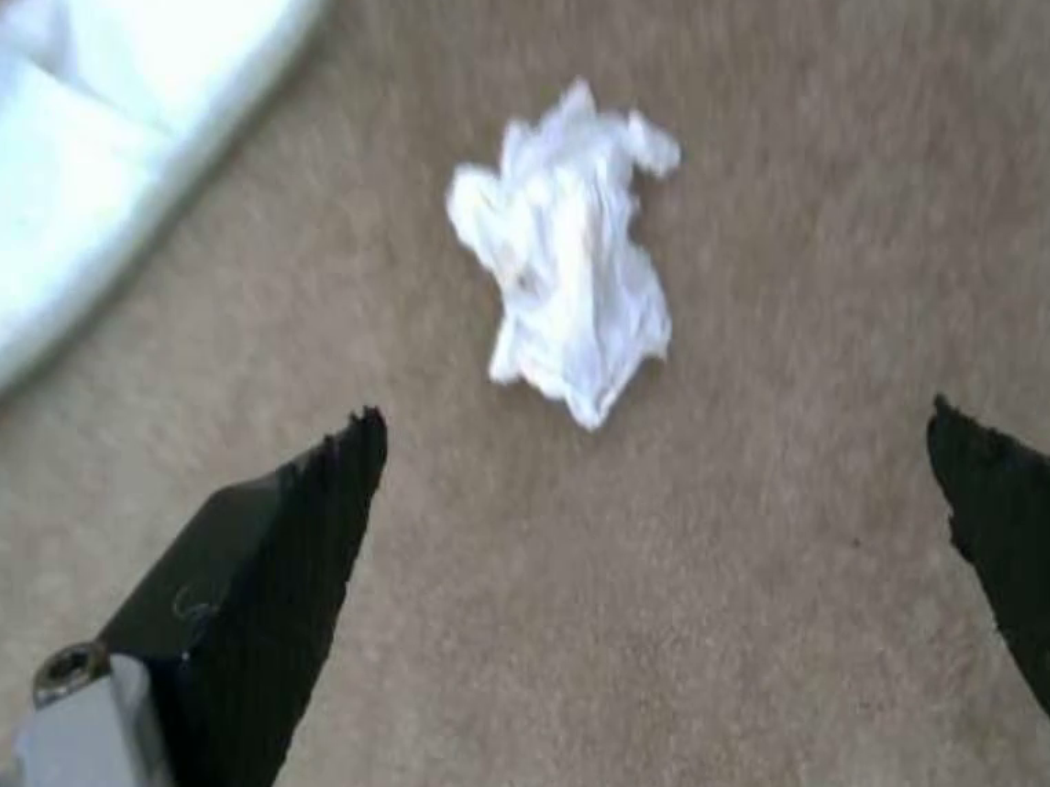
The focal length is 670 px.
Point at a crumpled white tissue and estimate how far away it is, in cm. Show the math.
Pixel: (567, 248)
Edges: (466, 248), (651, 259)
Size in the image = √((651 − 466)² + (259 − 248)²) = 185 px
Actual size ≈ 7.8 cm
Distance from the camera = focal length × actual size / size in the image = 670 × 7.8 / 185 = 28.2 cm
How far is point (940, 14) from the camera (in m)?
0.330
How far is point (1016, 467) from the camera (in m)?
0.102
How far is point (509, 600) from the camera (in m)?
0.275
